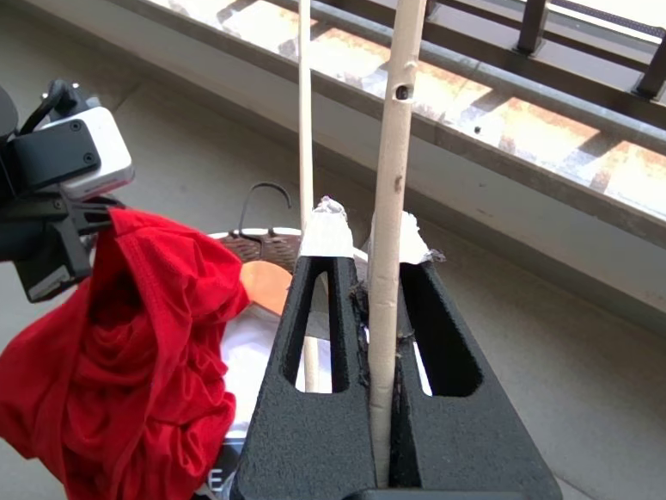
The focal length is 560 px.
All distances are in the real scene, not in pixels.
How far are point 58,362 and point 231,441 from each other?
0.156m

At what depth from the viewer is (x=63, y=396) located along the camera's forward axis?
1.463 feet

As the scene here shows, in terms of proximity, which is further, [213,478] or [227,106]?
[227,106]

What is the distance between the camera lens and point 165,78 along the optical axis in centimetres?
106.3

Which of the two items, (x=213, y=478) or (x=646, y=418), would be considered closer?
(x=213, y=478)

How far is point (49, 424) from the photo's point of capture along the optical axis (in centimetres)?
45.2

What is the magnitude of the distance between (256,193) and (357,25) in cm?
36.0

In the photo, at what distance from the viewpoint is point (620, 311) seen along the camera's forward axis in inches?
31.12

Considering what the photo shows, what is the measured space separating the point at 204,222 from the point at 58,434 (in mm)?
558

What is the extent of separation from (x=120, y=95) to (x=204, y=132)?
0.736 feet

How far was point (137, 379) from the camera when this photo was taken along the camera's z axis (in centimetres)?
43.8

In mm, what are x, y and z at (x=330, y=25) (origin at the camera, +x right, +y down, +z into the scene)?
(-3, -298, 733)

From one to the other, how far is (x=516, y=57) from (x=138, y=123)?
0.749 m

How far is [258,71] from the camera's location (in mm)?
813

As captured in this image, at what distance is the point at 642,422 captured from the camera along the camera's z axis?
745 mm

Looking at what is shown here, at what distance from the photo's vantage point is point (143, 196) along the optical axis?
100.9 cm

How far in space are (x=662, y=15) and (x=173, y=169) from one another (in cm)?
78.0

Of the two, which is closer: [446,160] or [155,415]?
[155,415]

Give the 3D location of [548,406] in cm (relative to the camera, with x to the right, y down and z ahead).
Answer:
(29.4, 21.3, 77.3)

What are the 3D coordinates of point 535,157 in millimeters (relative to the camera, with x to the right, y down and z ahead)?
(219, -100, 609)

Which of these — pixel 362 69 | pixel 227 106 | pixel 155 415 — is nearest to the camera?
pixel 155 415

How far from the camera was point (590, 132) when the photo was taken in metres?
0.611

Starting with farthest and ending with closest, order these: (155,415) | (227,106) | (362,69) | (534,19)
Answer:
(227,106), (362,69), (534,19), (155,415)
